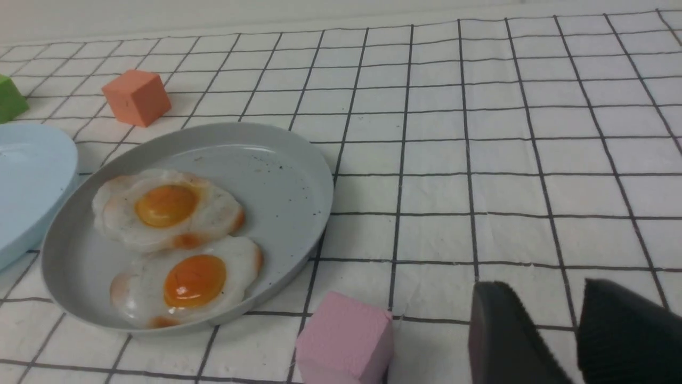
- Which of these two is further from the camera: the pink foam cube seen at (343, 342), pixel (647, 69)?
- Pixel (647, 69) is the farther one.
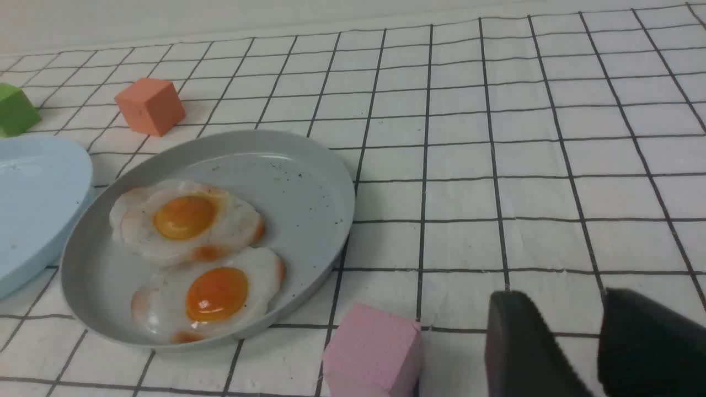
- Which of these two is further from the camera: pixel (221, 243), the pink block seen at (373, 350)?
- Pixel (221, 243) is the farther one.
